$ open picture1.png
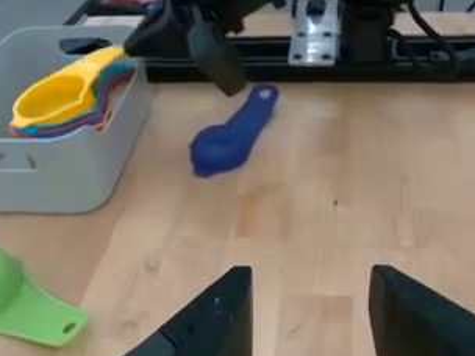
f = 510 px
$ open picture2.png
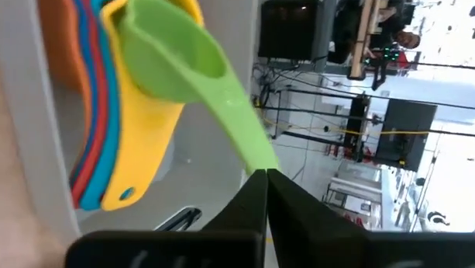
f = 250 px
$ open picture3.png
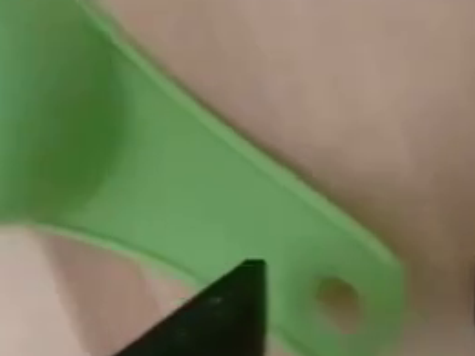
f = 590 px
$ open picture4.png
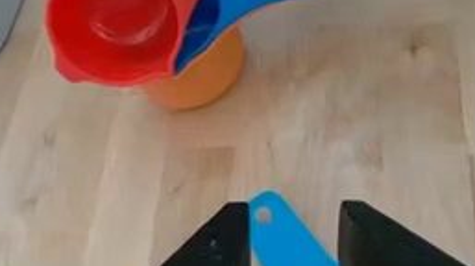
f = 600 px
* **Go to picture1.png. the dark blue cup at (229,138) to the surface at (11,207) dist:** 19 centimeters.
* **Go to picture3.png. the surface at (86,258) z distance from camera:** 15 centimeters.
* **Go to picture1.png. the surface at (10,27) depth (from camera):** 295 centimeters.
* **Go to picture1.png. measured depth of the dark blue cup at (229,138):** 46 centimeters.
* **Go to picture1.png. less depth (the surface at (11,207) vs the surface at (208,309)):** The surface at (208,309).
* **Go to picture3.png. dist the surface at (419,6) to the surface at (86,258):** 10 centimeters.
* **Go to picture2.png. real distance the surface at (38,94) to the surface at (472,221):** 554 centimeters.
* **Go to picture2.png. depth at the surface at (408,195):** 436 centimeters.
